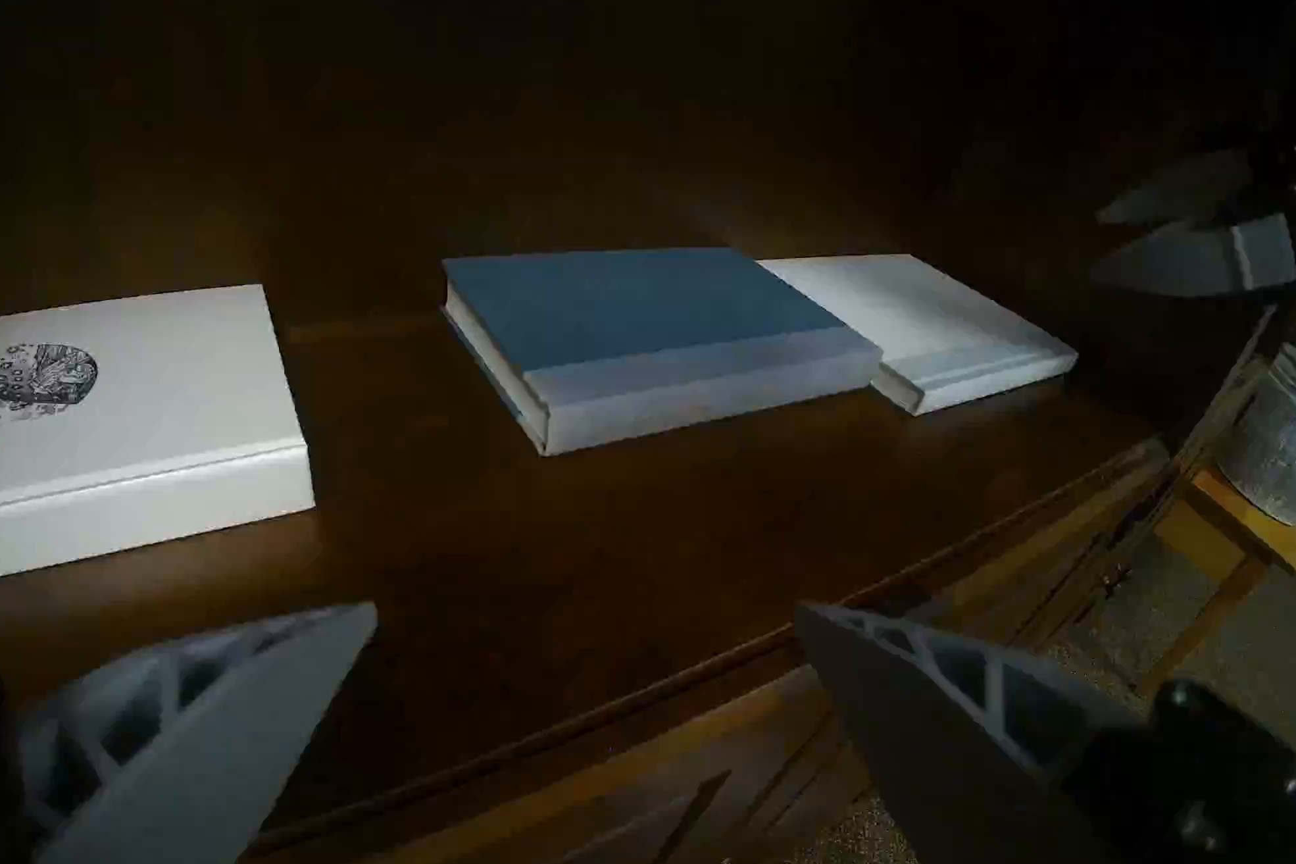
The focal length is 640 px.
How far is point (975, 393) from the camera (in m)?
0.43
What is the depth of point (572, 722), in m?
0.21
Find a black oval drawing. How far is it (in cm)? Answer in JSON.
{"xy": [30, 380], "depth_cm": 25.0}
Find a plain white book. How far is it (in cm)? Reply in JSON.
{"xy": [919, 320], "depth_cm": 48.0}
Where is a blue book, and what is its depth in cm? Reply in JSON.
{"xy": [645, 331], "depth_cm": 36.4}
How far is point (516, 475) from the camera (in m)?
0.30
